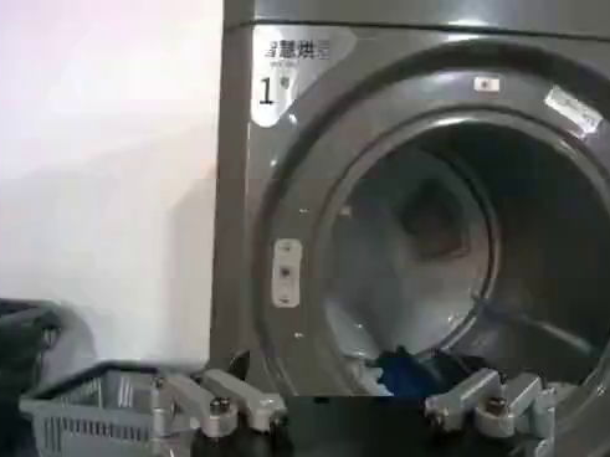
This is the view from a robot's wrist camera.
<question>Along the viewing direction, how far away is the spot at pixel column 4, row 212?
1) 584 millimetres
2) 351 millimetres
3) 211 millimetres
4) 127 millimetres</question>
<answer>4</answer>
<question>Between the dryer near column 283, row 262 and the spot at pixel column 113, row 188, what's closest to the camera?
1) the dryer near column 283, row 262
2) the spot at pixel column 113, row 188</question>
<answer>1</answer>
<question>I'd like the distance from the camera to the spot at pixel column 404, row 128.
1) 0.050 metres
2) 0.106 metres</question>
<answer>1</answer>
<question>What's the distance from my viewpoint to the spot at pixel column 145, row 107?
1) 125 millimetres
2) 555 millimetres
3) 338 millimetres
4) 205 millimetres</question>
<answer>1</answer>
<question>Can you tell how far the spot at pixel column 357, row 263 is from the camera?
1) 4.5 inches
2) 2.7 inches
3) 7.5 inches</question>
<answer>1</answer>
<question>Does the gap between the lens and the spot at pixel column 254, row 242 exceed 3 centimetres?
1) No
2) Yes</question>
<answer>2</answer>
